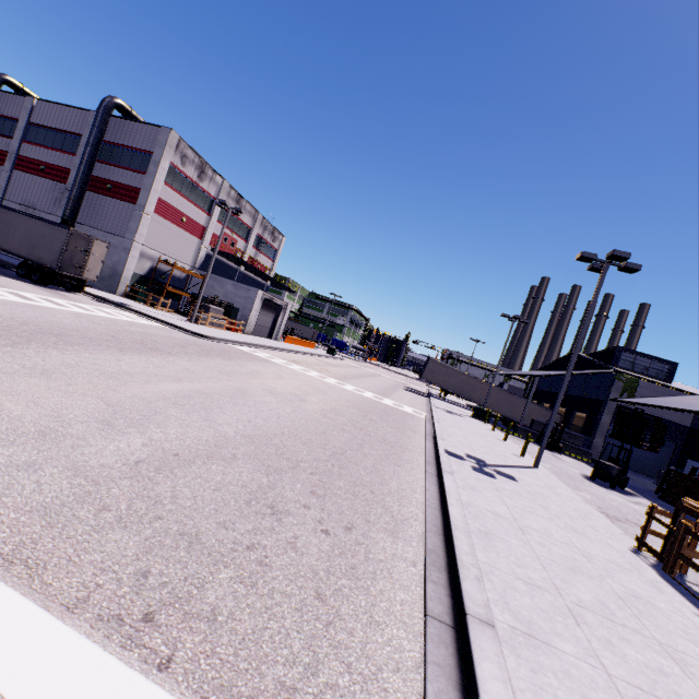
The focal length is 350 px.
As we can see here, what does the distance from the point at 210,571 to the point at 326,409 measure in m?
10.5

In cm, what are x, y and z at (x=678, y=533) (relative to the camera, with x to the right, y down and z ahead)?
(732, 409, 777)

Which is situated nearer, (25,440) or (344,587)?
(344,587)

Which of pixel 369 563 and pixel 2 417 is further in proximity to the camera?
pixel 2 417

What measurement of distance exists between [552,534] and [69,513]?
28.7ft

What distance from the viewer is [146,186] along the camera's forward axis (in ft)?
97.6

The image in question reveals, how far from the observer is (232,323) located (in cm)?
3434

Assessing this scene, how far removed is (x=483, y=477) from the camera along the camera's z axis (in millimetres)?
10633

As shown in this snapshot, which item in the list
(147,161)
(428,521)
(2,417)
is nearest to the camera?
(2,417)

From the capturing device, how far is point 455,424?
71.4 feet

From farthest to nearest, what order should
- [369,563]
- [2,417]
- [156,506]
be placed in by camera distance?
[2,417] > [369,563] > [156,506]

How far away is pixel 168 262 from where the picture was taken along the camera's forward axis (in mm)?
32656

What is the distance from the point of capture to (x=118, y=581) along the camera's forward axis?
3.21 meters

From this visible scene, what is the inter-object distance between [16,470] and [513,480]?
41.1 feet

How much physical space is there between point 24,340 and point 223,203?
20914mm

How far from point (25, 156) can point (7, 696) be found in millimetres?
46909

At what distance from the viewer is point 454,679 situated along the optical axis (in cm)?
332

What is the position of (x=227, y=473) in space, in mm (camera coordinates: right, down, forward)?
(-2080, 2117, 5969)

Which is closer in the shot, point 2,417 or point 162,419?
point 2,417

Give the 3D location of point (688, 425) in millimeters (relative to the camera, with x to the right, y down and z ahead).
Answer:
(27624, 6183, 28469)

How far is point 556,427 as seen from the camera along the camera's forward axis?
27016mm

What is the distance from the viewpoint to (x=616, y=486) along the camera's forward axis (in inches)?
781

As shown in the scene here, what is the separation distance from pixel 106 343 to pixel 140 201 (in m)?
23.3
